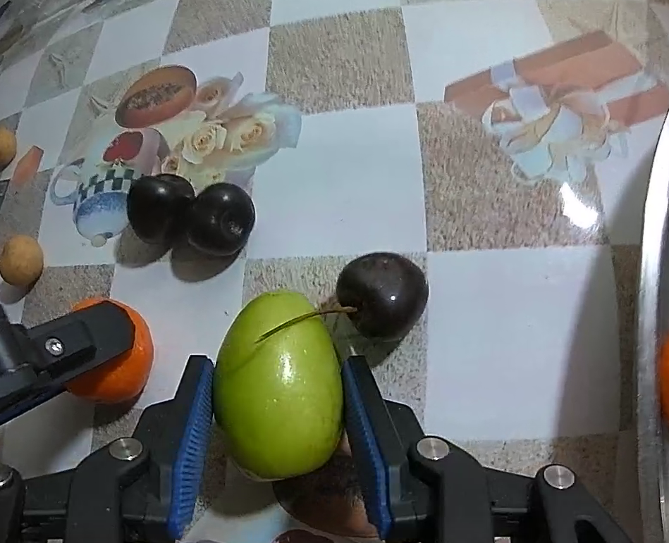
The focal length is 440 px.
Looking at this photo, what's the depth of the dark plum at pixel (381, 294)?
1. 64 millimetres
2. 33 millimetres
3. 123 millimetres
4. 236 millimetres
3.
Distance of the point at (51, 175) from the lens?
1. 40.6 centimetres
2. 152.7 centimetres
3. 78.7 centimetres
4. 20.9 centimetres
4.
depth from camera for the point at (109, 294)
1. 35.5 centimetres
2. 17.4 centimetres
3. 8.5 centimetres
2.
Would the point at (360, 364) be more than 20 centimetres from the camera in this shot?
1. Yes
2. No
2.
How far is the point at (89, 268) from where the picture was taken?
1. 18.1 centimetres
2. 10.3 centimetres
1.
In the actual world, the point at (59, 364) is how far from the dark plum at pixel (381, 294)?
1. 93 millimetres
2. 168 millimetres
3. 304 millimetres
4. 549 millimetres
1.
